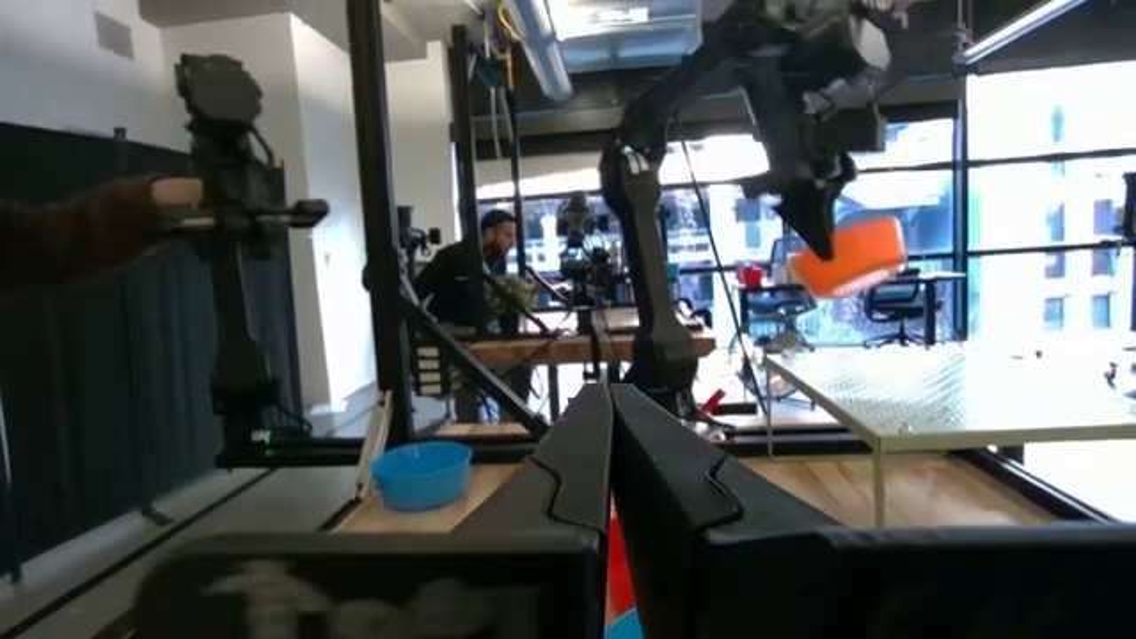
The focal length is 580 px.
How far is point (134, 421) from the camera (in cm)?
280.5
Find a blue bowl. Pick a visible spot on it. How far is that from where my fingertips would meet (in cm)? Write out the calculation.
Where the fingertips would meet: pixel (621, 415), depth ~ 10.9 cm
Blue bowl: pixel (435, 480), depth ~ 65.1 cm
Forward = object depth - fingertip depth = 65.1 - 10.9 = 54.2 cm
Right of the fingertips ~ -15.6 cm
Down from the fingertips ~ 16.6 cm
Distance = sqrt(forward**2 + right**2 + down**2) = sqrt(54.2**2 + (-15.6)**2 + 16.6**2) = 58.8 cm
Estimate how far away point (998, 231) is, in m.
4.211
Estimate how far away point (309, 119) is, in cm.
364.0
